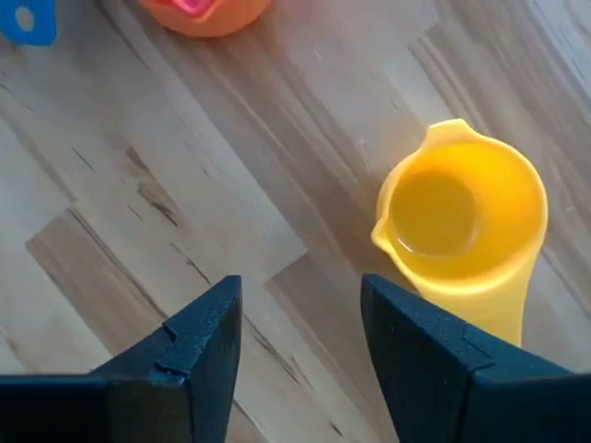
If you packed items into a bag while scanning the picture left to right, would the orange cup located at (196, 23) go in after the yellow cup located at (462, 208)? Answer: no
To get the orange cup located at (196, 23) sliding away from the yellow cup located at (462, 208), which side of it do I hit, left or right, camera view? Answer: right
